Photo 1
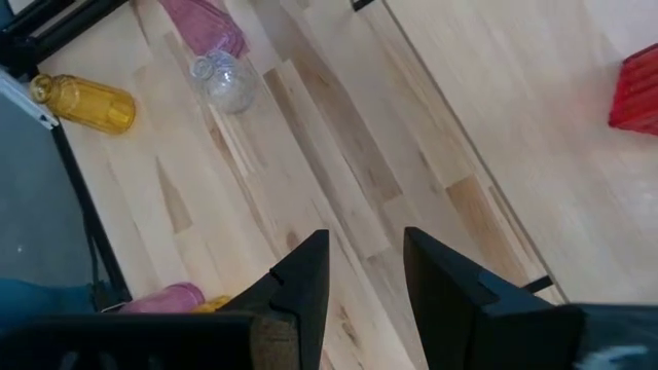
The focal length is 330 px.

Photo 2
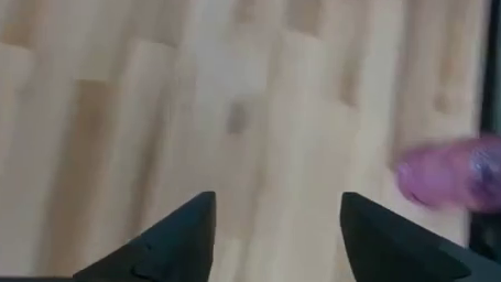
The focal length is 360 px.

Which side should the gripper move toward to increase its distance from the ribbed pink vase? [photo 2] Left
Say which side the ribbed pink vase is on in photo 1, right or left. Left
